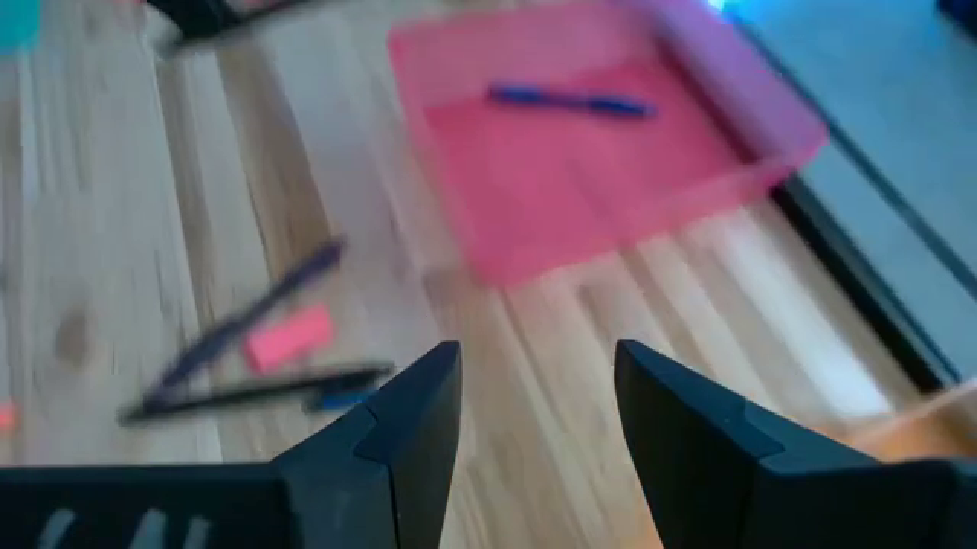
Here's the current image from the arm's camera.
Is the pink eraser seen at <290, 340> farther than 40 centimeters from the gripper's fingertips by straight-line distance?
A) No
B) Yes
A

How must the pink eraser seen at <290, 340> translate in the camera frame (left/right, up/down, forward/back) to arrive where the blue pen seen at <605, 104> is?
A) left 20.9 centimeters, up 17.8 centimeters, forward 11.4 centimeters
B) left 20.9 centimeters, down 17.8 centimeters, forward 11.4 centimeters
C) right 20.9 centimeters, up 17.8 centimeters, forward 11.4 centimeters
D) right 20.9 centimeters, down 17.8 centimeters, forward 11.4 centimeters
C

